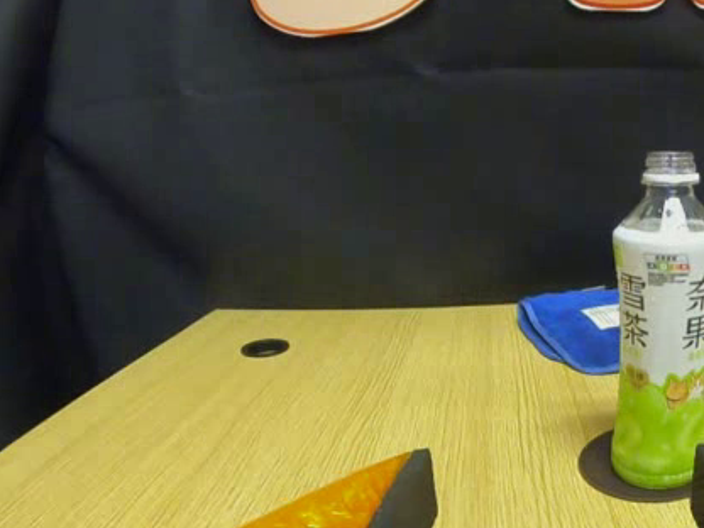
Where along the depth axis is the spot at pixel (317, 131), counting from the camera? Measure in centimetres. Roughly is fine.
67 cm
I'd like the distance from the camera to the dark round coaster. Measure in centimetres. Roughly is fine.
31 cm
